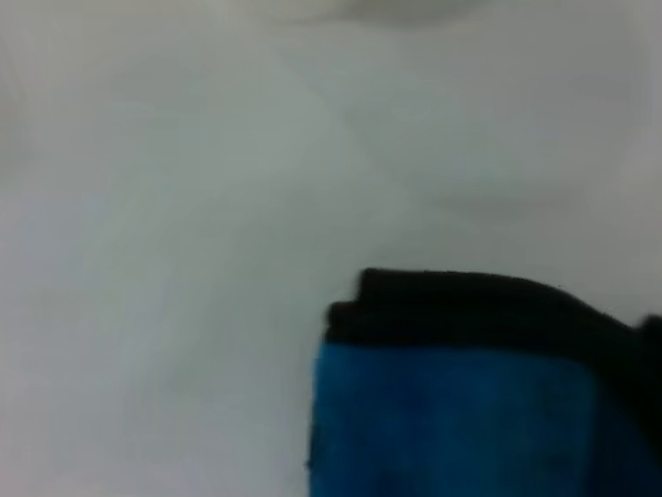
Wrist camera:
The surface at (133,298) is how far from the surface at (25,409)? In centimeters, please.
3.9 cm
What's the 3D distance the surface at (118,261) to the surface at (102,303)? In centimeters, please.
1.2 cm
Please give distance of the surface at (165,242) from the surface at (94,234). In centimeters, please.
1.9 cm
